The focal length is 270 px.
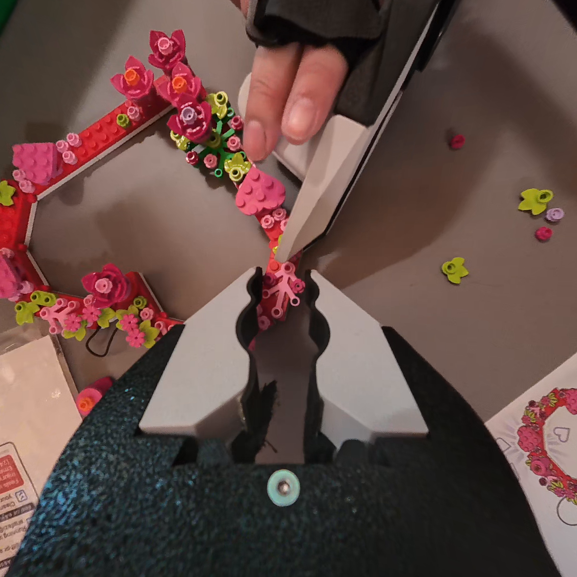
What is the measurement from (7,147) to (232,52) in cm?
16.0

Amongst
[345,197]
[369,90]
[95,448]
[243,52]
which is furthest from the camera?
[243,52]

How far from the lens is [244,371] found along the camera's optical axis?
76mm

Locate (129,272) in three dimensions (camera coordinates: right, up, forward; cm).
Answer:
(-9.3, 0.9, 15.6)

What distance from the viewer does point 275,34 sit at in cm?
9.9

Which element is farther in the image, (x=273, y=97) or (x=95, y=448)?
(x=273, y=97)

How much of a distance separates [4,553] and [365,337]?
258mm

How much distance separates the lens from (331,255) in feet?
0.558

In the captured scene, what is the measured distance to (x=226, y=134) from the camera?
16.0cm

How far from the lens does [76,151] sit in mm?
168

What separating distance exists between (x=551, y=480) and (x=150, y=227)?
11.12 inches

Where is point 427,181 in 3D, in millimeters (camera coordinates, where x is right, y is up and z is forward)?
(85, 65, 172)

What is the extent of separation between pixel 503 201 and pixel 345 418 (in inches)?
6.98

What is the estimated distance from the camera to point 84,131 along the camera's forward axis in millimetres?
168

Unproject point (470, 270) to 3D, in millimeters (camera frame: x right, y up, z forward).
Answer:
(109, 10, 168)

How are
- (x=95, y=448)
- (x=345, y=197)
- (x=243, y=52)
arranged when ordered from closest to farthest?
(x=95, y=448) → (x=345, y=197) → (x=243, y=52)

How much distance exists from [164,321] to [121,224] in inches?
2.82

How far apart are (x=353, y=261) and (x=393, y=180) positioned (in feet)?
0.184

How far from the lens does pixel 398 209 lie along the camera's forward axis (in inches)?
6.75

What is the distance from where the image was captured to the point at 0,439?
160 millimetres

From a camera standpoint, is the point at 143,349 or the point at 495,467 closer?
the point at 495,467

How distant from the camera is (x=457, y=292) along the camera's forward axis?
16.7 cm

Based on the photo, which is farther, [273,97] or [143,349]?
[143,349]
